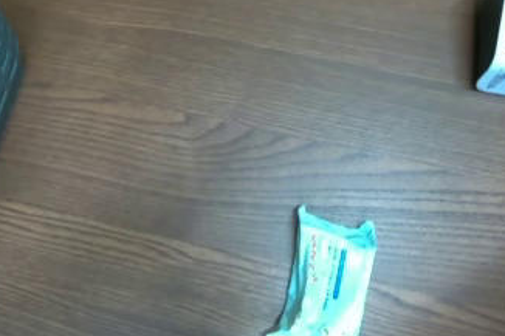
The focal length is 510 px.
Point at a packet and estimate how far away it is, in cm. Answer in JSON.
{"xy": [315, 335], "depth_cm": 42.9}
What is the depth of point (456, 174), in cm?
49.9
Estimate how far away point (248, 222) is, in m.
0.484
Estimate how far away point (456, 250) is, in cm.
47.7
